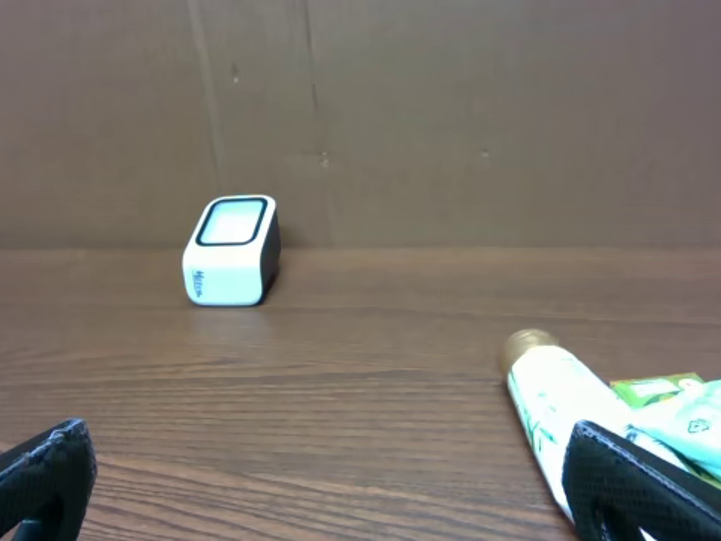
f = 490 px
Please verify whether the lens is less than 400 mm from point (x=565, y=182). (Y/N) N
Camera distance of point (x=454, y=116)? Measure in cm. 56.4 cm
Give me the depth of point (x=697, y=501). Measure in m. 0.066 m
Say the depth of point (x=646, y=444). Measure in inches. 10.6 in
